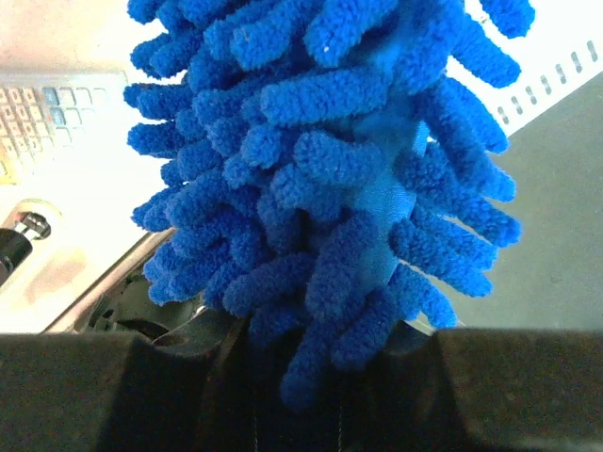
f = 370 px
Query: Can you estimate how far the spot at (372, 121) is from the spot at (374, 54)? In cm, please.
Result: That's roughly 1.2 centimetres.
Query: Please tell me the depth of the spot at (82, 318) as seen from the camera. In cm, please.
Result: I'd estimate 35.6 centimetres.
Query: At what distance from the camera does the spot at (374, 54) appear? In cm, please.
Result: Approximately 7.0 centimetres.
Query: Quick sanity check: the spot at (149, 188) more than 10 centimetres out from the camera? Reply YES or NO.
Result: YES
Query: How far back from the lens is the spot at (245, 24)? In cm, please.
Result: I'd estimate 7.6 centimetres.
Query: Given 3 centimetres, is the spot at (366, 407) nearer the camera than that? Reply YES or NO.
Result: NO
